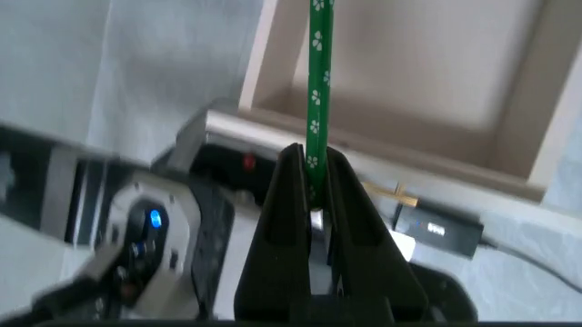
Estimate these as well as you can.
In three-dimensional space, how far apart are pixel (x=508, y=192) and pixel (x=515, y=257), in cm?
Around 62.1 cm.
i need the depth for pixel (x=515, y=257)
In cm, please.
I'd say 76.1 cm.
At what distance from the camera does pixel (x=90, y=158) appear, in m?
Approximately 0.422 m.
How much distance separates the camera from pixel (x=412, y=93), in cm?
I'd say 45.4 cm.
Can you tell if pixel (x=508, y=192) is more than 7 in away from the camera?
yes
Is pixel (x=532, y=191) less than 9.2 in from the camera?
no
